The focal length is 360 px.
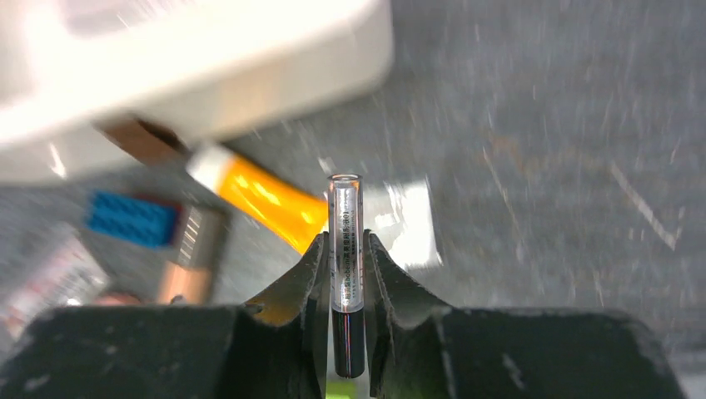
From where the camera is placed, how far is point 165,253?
1.010ft

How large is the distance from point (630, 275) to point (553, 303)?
56 millimetres

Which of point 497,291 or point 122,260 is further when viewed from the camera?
point 122,260

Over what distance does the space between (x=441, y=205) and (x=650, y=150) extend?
0.151m

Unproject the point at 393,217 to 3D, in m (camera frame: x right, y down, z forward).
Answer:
(0.032, 0.013, 0.278)

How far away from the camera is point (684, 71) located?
25.2 cm

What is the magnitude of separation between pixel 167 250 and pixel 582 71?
0.359 m

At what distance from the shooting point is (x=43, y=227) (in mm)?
328

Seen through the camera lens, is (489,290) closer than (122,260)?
Yes

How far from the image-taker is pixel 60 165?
0.710 ft

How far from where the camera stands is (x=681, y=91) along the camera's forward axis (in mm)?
252

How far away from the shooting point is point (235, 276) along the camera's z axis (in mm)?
297

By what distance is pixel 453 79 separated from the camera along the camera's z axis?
0.277 m

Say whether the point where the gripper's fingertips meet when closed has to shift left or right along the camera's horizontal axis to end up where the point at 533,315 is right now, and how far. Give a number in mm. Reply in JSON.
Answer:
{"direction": "right", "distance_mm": 19}

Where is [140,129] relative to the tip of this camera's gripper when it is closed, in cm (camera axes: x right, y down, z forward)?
(-10.1, -5.2, 2.5)

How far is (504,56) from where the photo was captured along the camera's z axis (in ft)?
0.891

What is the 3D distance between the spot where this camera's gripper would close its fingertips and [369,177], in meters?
0.139

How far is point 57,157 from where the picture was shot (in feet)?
0.649

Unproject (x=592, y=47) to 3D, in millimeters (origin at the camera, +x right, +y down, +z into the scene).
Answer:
(177, -113, 262)

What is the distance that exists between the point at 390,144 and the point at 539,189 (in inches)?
4.56

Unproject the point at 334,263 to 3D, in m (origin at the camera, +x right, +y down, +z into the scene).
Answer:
(-0.006, 0.023, 0.133)

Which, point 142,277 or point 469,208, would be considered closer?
point 469,208

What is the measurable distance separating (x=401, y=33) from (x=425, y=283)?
196mm

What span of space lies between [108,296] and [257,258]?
0.467 ft

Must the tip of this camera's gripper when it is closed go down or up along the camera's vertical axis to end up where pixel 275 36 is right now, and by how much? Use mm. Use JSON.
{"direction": "up", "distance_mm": 79}
